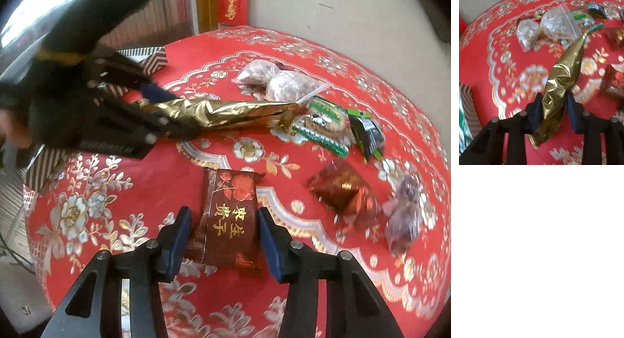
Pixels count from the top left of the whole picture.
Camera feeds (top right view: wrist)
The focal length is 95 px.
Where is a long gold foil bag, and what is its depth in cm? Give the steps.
Pixel: (563, 75)
Opposite edges: (548, 76), (572, 87)
Span in pixels = sqrt((572 - 548)^2 + (87 - 76)^2) = 26 px
True span: about 3.2 cm
Distance from the camera = focal length * true span / span in pixels = 95 * 3.2 / 26 = 11.7 cm
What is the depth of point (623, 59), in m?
0.139
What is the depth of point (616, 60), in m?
0.140
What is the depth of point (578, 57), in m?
0.116
